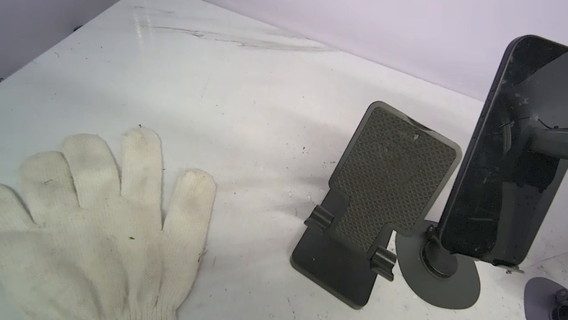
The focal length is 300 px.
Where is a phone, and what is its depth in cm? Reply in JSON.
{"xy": [550, 82], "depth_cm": 19.8}
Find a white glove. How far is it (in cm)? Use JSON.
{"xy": [96, 270], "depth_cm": 20.5}
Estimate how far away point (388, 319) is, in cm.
24.1
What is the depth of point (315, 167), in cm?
31.8
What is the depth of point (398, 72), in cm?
47.8
